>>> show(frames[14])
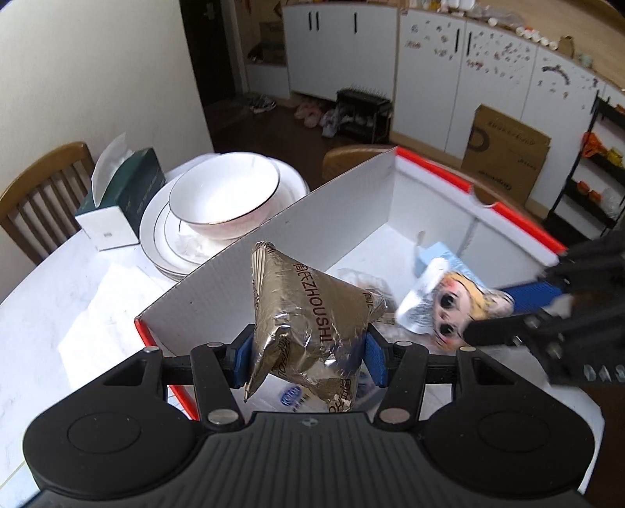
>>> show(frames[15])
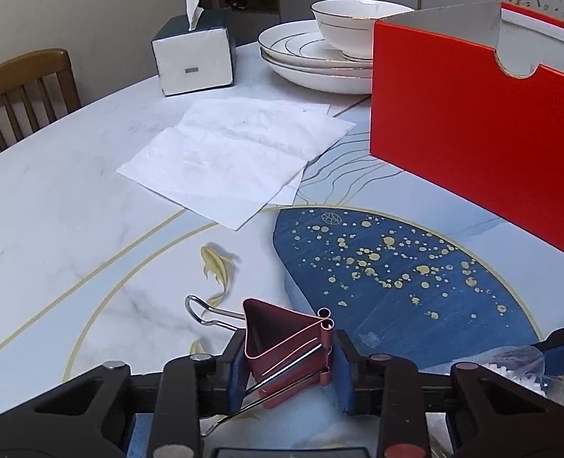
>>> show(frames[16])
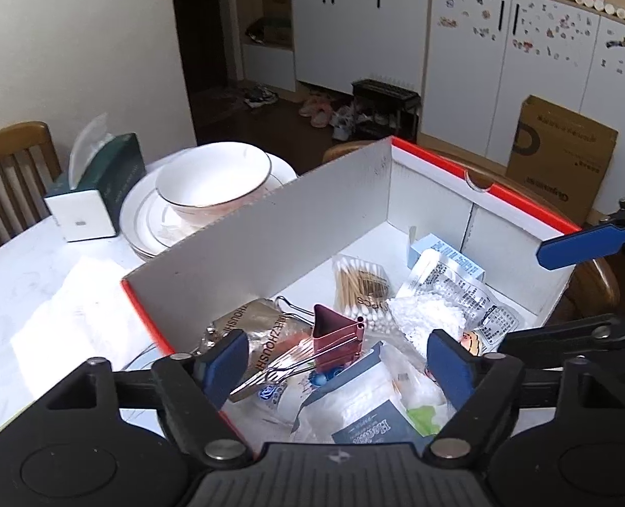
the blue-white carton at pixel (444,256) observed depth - 0.318 m
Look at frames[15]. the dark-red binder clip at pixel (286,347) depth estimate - 0.131 m
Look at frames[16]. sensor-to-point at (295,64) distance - 2.422 m
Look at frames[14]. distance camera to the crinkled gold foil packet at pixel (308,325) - 0.120 m
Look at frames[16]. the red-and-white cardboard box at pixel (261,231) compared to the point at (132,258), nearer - the red-and-white cardboard box at pixel (261,231)
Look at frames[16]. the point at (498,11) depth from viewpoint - 1.316 m
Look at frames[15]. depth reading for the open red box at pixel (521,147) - 0.205 m
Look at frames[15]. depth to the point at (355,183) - 0.277 m
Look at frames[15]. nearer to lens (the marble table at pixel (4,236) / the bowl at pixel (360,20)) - the marble table
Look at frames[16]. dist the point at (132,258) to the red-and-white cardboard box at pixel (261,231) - 0.196 m
